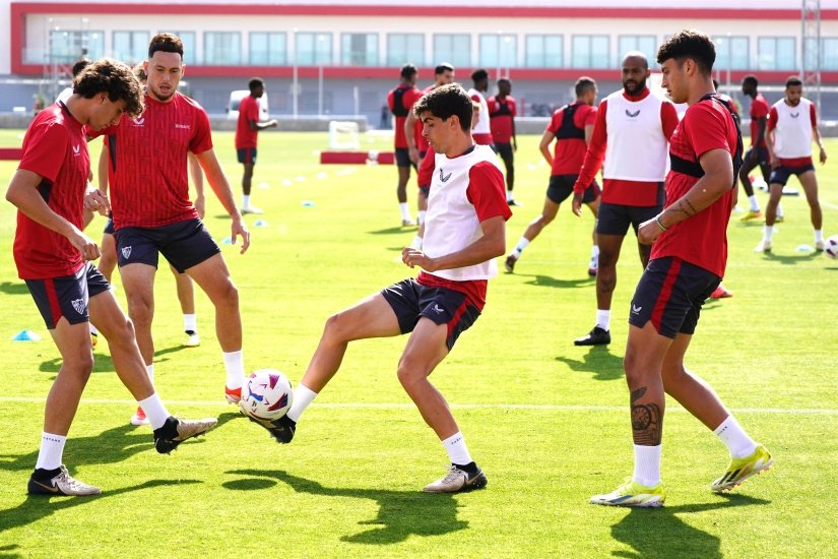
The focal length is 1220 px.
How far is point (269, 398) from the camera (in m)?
6.691
